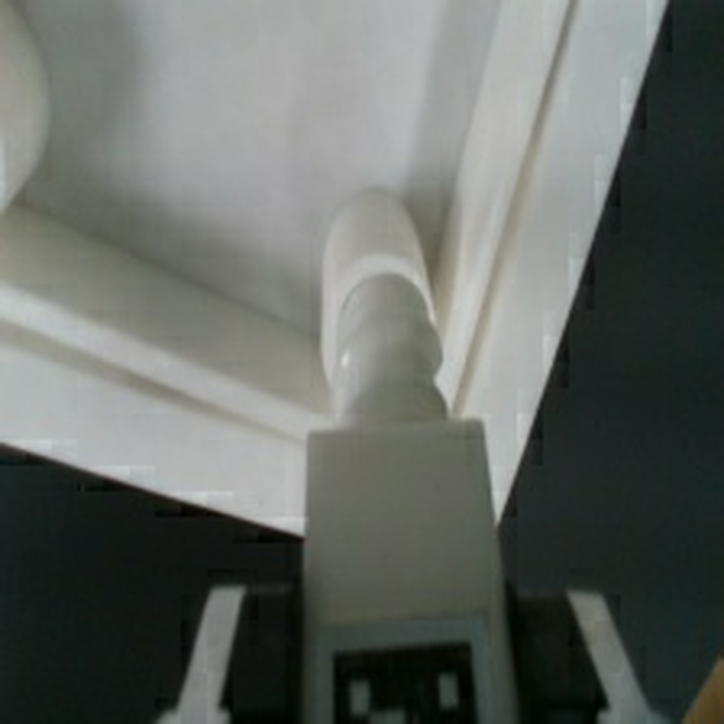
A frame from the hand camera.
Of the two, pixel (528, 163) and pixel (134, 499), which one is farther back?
Looks like pixel (134, 499).

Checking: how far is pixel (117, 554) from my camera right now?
Pixel (117, 554) sits about 0.197 metres away.

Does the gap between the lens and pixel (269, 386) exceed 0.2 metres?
no

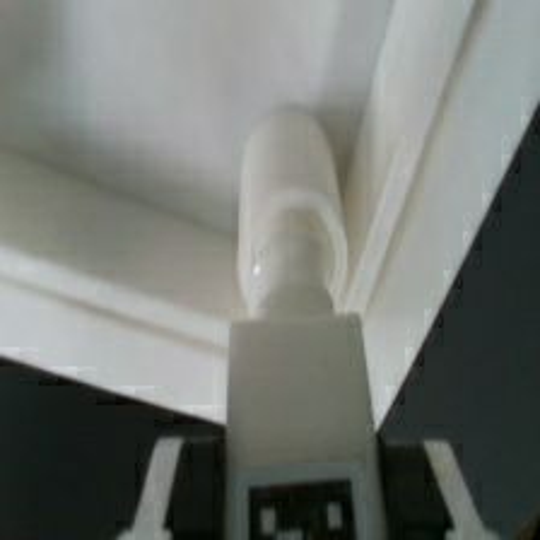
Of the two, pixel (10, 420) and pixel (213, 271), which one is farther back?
Looks like pixel (10, 420).

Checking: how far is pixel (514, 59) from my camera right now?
Pixel (514, 59) sits about 0.093 metres away.

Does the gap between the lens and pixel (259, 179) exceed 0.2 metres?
no

